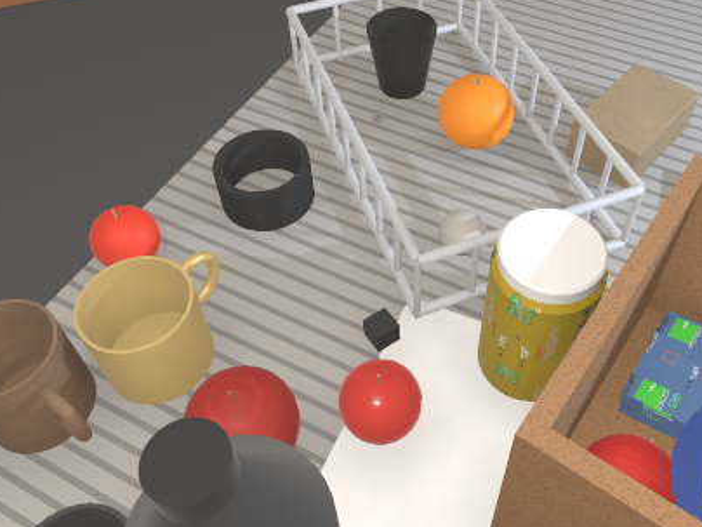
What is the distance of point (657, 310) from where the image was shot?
62.6 centimetres

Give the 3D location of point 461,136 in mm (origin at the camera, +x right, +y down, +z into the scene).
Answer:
(111, -128, 725)

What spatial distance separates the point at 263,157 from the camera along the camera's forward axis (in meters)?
0.751

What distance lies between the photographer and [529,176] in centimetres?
73.8

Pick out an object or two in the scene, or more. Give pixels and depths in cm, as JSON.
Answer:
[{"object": "box", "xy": [635, 120], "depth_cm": 70.6}, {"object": "mug", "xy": [7, 359], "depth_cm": 61.7}, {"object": "jar", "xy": [539, 298], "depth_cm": 47.6}]

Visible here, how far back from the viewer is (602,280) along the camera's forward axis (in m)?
0.486

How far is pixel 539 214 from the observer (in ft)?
1.665

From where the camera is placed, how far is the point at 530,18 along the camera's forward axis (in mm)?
902

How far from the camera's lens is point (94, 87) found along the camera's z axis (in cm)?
222.8

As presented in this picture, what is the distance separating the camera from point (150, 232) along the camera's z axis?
2.192ft
